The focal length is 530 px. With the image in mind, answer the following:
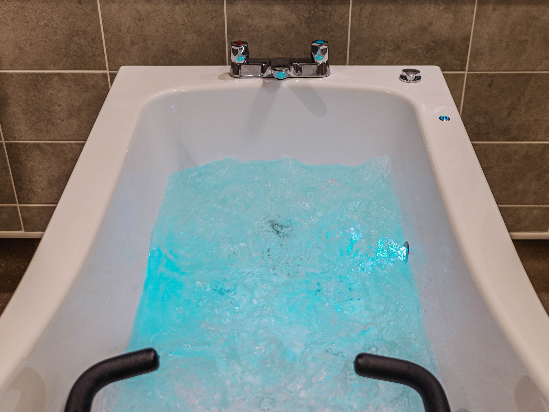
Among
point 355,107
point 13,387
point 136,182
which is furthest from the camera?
point 355,107

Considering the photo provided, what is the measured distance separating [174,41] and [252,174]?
45cm

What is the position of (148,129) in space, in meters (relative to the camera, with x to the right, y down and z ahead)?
(-0.29, -0.18, 1.24)

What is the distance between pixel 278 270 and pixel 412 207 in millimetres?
317

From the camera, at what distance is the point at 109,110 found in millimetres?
1179

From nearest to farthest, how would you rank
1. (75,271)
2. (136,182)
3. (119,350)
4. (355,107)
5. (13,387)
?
(13,387)
(75,271)
(119,350)
(136,182)
(355,107)

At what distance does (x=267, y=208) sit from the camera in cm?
118

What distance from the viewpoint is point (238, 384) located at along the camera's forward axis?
2.74ft

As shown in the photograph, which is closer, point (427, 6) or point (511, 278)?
point (511, 278)

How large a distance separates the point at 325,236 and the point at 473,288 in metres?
0.39

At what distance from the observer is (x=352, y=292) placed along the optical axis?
1013 millimetres

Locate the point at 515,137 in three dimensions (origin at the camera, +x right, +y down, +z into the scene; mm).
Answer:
(702, -199, 1569)

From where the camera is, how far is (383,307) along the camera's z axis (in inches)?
38.8

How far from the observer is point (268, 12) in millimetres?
1405

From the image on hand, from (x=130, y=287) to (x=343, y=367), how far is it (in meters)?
0.41

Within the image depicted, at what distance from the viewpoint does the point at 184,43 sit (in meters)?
1.45

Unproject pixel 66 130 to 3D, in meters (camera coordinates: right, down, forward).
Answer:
(-0.62, -0.22, 1.58)

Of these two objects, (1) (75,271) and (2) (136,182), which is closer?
(1) (75,271)

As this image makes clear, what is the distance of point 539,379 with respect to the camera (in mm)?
614

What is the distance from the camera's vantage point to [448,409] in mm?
721

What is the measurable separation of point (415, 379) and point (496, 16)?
105cm

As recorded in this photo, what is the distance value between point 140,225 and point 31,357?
18.0 inches

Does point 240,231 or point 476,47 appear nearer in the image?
point 240,231
